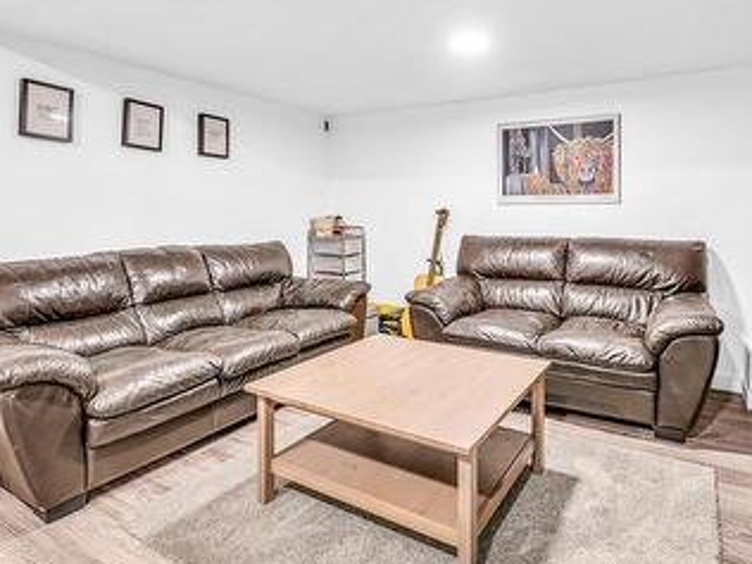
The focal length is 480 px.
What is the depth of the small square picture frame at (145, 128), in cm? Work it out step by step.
Opposite edges: (143, 100), (143, 150)
Actual size ≈ 33.8 cm
Size in the image = 150 − 100 = 50 px
Depth = focal length × actual size / size in the image = 480 × 33.8 / 50 = 324.5 cm
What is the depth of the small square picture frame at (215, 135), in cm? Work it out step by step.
Opposite edges: (213, 114), (213, 158)
Actual size ≈ 34.4 cm
Size in the image = 158 − 114 = 44 px
Depth = focal length × actual size / size in the image = 480 × 34.4 / 44 = 375.3 cm
